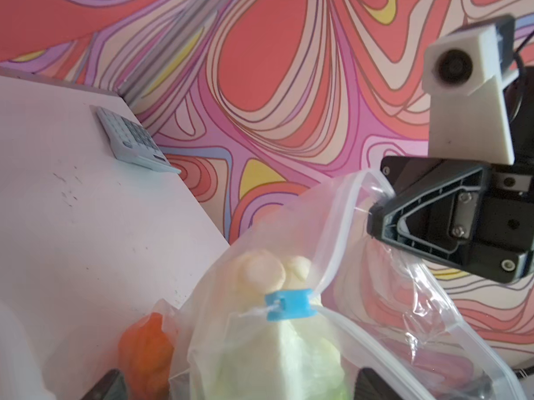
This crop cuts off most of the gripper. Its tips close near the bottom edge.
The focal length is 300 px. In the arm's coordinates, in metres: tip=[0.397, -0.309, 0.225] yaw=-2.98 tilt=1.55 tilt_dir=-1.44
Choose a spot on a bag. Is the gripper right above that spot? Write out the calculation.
Bag: pixel (283, 317)
Where the gripper would land: below the picture
Error right in the picture ≈ 0.019 m
Error up in the picture ≈ 0.036 m
Picture right, in the arm's axes = (cos(yaw), sin(yaw)) = (cos(-2.98), sin(-2.98)) = (-0.987, -0.161)
Picture up, in the arm's axes = (-sin(yaw), cos(yaw)) = (0.161, -0.987)
Move = error right * picture right + error up * picture up = 0.019 * (-0.987, -0.161) + 0.036 * (0.161, -0.987) = (-0.013, -0.039) m
New position = tip + move = (0.397, -0.309) + (-0.013, -0.039) = (0.384, -0.348) m
Distance to move = sqrt((-0.013)^2 + (-0.039)^2) = 0.041 m
Lined up (within 0.02 m)? 0.041 >= 0.02, so no
